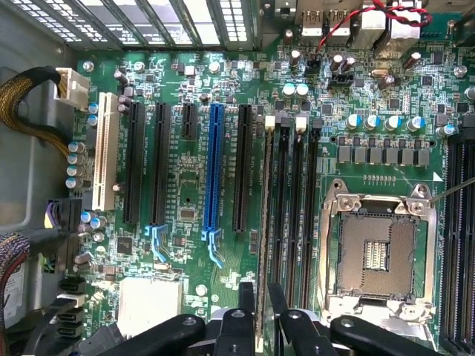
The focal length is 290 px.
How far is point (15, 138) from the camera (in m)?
0.187
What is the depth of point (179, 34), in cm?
20.1
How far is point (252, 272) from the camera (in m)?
0.211
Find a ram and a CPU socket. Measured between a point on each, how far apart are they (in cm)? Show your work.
Ram: at (263, 215), depth ≈ 20.8 cm
CPU socket: at (378, 252), depth ≈ 20.2 cm
Difference in the image plane ≈ 8.4 cm
Depth difference = 20.8 - 20.2 = 0.6 cm
Straight-line distance = √(difference in the image plane² + depth difference²) = √(8.4² + 0.6²) = 8.4 cm
